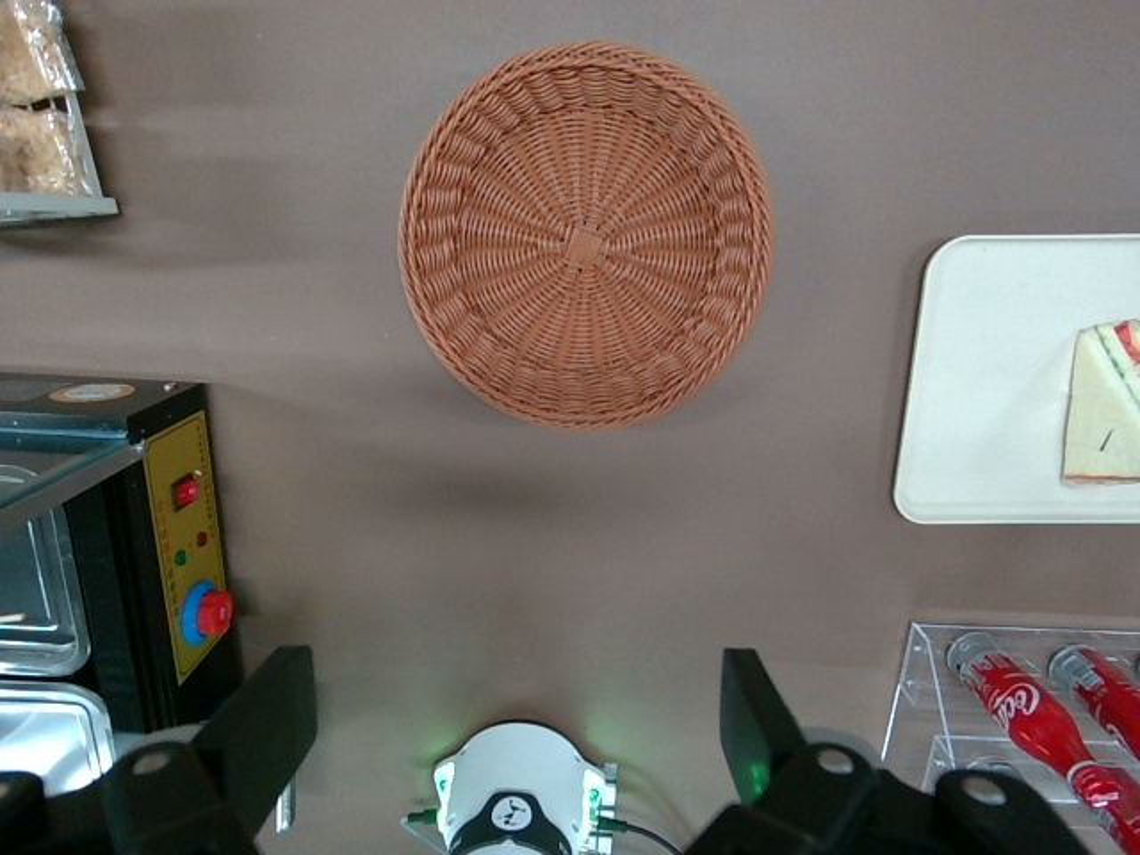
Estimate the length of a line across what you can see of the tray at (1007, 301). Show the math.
Actual span ≈ 26.9 cm
Edge pixels: (1017, 237), (1017, 522)
Span in pixels = 522 − 237 = 285 px
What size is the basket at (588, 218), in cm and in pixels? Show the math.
Actual span ≈ 28.9 cm
Edge pixels: (586, 43), (586, 428)
Span in pixels = 428 − 43 = 385 px
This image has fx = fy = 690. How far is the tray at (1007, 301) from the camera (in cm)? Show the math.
Distance from the camera = focal length × actual span ÷ span in pixels = 690 × 26.9 ÷ 285 = 65.1 cm
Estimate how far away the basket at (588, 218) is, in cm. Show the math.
Distance from the camera = focal length × actual span ÷ span in pixels = 690 × 28.9 ÷ 385 = 51.8 cm
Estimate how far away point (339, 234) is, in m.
0.59
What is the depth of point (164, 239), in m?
0.60
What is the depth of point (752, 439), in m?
0.65
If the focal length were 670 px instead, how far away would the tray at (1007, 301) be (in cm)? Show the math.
Distance from the camera = focal length × actual span ÷ span in pixels = 670 × 26.9 ÷ 285 = 63.2 cm
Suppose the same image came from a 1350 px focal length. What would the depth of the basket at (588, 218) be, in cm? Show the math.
Distance from the camera = focal length × actual span ÷ span in pixels = 1350 × 28.9 ÷ 385 = 101.3 cm
